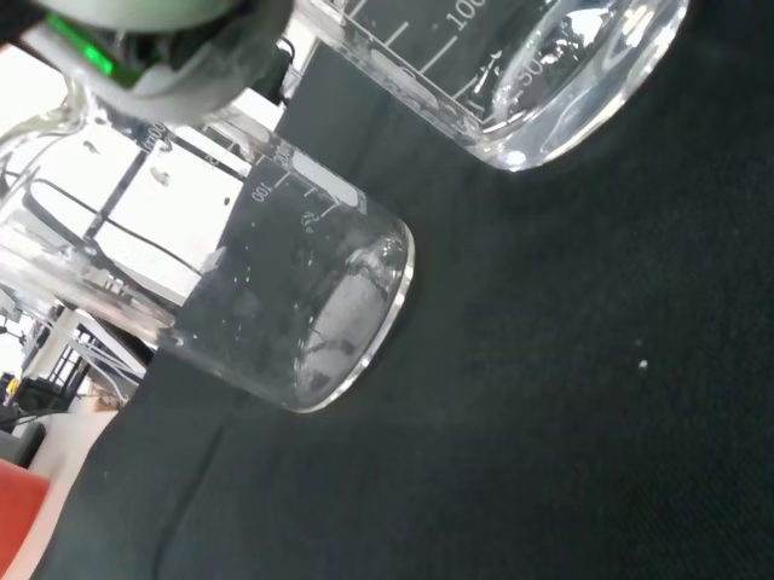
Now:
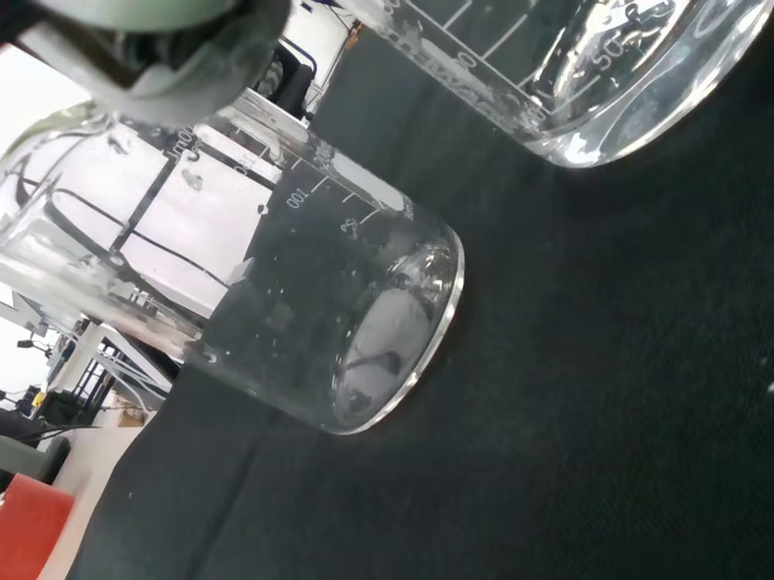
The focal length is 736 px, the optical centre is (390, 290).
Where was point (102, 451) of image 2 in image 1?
[77, 435]
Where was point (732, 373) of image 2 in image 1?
[615, 353]
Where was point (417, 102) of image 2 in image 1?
[383, 100]
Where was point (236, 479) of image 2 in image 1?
[205, 455]
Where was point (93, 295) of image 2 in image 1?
[68, 281]
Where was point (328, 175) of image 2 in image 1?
[289, 172]
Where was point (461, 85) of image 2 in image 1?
[405, 94]
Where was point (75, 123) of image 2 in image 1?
[52, 126]
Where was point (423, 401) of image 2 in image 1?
[373, 380]
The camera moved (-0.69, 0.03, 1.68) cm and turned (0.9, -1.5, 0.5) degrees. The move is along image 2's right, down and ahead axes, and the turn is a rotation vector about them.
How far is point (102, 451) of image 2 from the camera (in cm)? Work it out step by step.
Match in image 1: (77, 435)
Lens distortion: small
With the camera's turn undone = (77, 435) rotated by (-0.9, 1.5, -0.5) degrees = (100, 448)
Parallax in y = 448 − 451 = -3 px, too small to triangulate
Depth by eye ≈ 60.0 cm
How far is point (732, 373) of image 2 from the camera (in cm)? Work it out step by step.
Match in image 1: (615, 353)
Lens distortion: small
With the camera's turn undone = (615, 353) rotated by (-0.9, 1.5, -0.5) degrees = (637, 363)
Parallax in x = 637 − 732 = -95 px
Pixels from centre = 637 − 390 = 247 px
Depth = (focal length × move right − pixels from centre × move ahead) / parallax = (736 × (-0.69) − 247 × 1.68) / (-95) = (-507.84 − 414.96) / (-95) = -922.8 / (-95) = 9.7 cm
